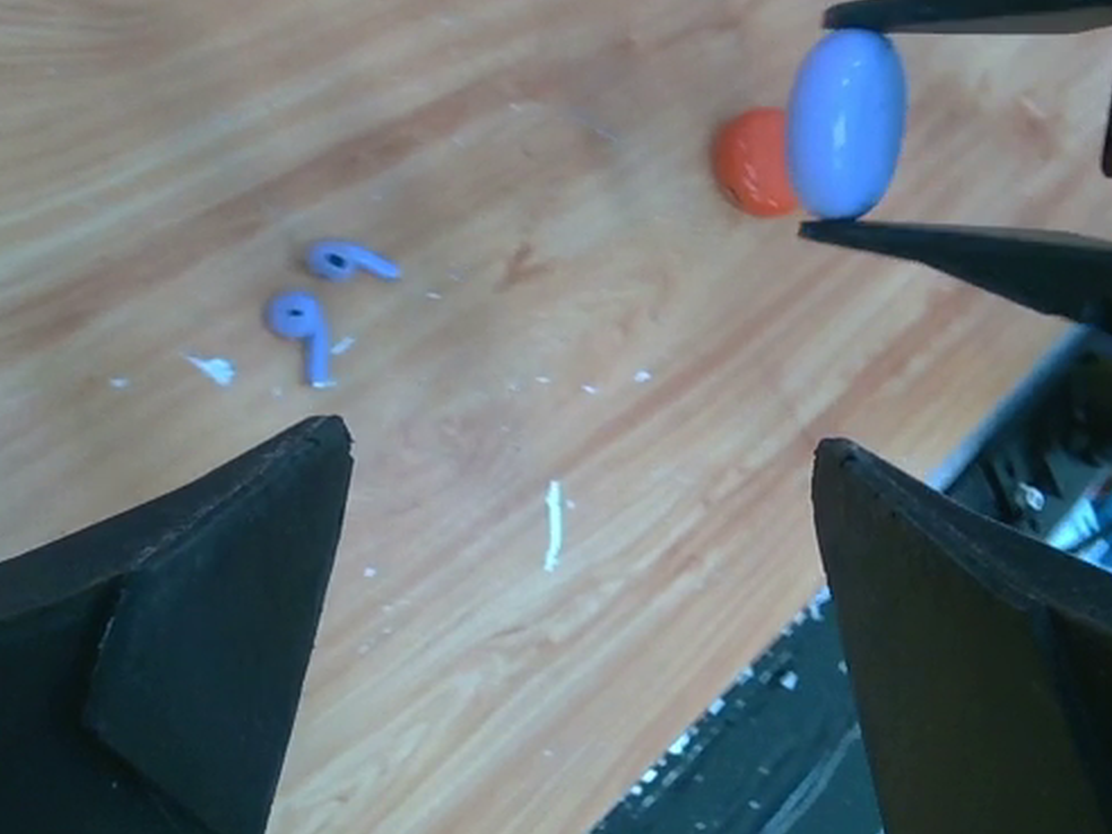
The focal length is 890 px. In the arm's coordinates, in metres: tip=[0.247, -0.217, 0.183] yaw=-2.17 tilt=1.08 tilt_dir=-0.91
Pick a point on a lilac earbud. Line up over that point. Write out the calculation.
Lilac earbud: pixel (294, 313)
Going straight down, the gripper lands at: (320, 436)
Gap right in the picture ≈ -0.013 m
Gap up in the picture ≈ 0.040 m
Picture right, in the arm's axes = (cos(yaw), sin(yaw)) = (cos(-2.17), sin(-2.17)) = (-0.564, -0.826)
Picture up, in the arm's axes = (-sin(yaw), cos(yaw)) = (0.826, -0.564)
Move = gap right × picture right + gap up × picture up = -0.013 × (-0.564, -0.826) + 0.040 × (0.826, -0.564) = (0.040, -0.012) m
Target = tip + move = (0.247, -0.217) + (0.040, -0.012) = (0.287, -0.229) m
Distance to move = √(0.040² + (-0.012)²) = 0.042 m
Lined up before the move (within 0.02 m)? 0.042 ≥ 0.02, so no
